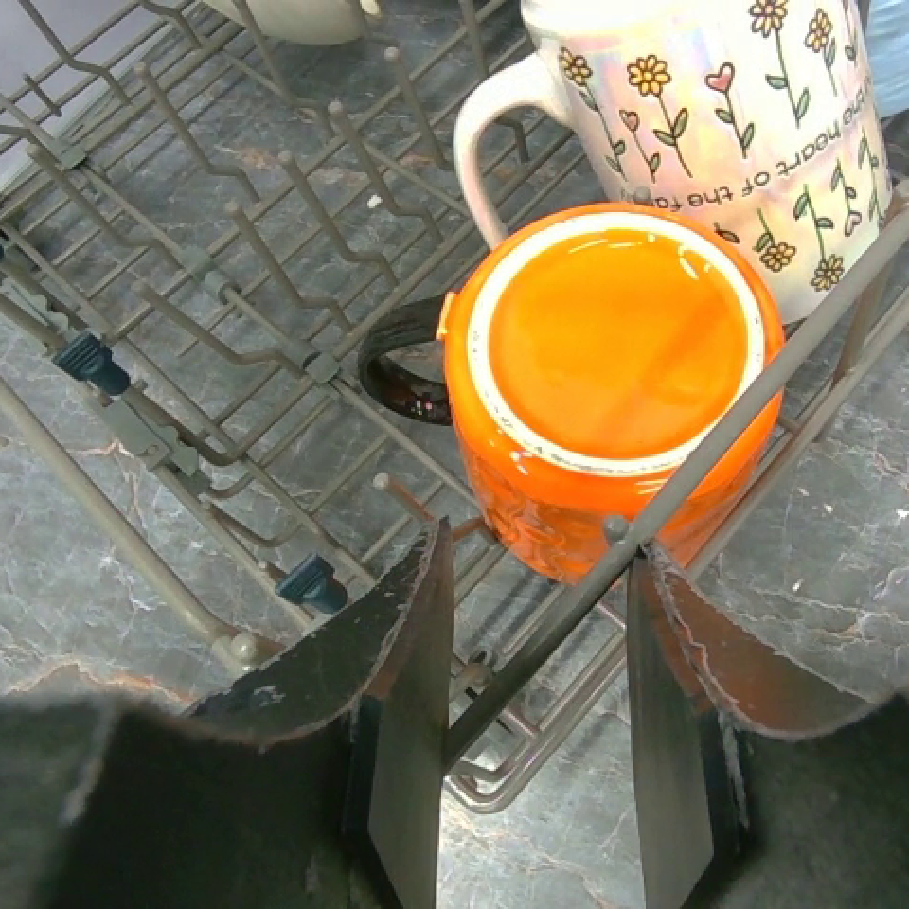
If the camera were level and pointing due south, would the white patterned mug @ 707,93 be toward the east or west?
West
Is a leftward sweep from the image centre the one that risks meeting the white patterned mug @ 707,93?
No
